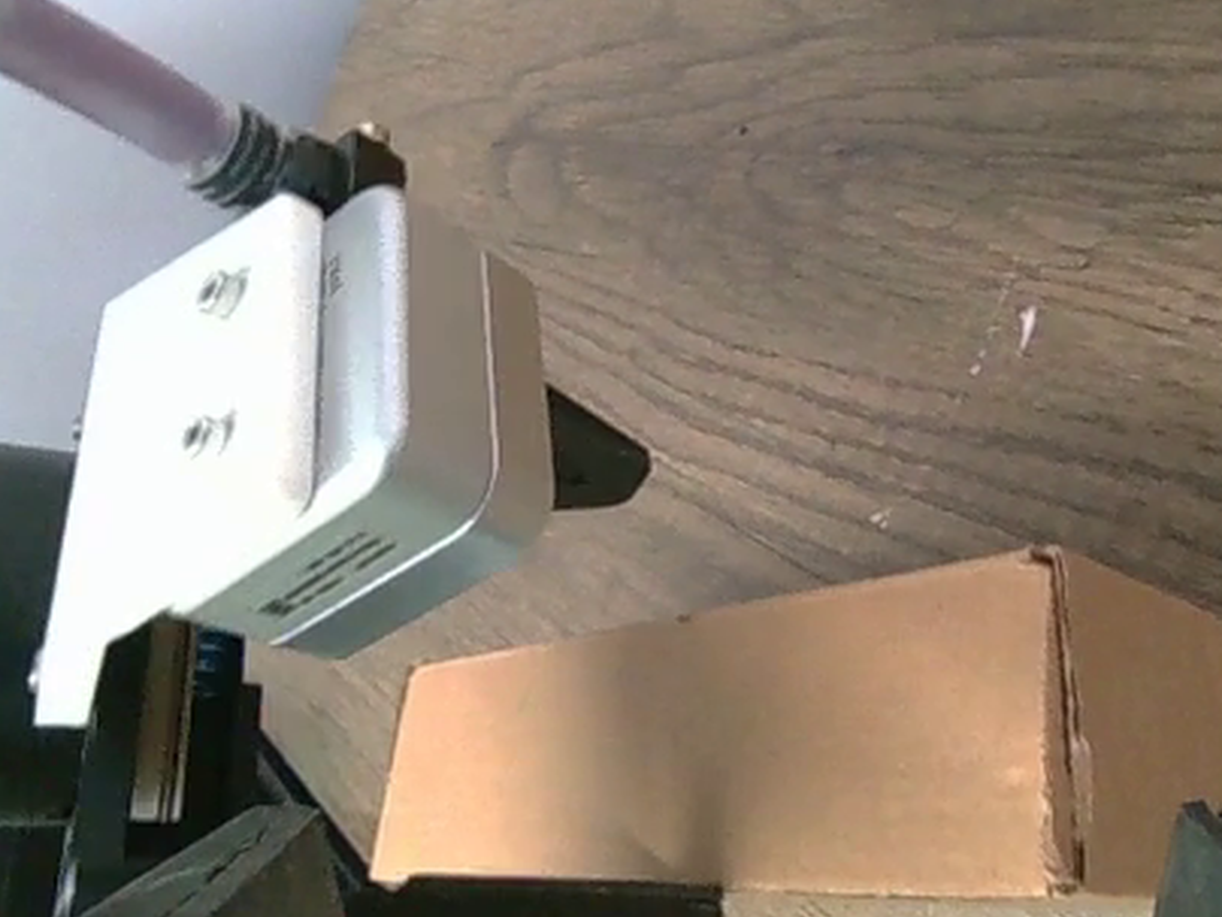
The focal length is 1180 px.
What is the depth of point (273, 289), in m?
0.130
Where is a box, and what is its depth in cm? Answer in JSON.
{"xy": [993, 724], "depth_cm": 17.5}
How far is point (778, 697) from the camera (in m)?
0.206
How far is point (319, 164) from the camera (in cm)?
14.0
